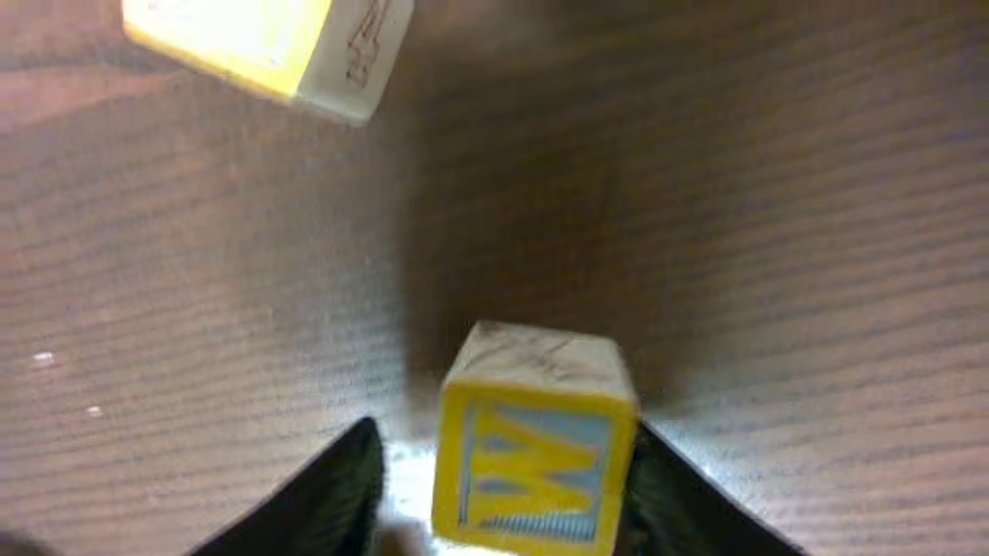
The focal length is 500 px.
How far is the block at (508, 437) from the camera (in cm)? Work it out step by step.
Physical span ≈ 3.0 cm
Edges: (441, 428), (629, 455)
Span in pixels = √((629 − 441)² + (455 − 428)²) = 190 px
Distance = focal length × physical span / span in pixels = 500 × 3.0 / 190 = 7.9 cm
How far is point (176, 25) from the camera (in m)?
0.074
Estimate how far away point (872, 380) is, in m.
0.099
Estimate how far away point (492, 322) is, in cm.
10.7
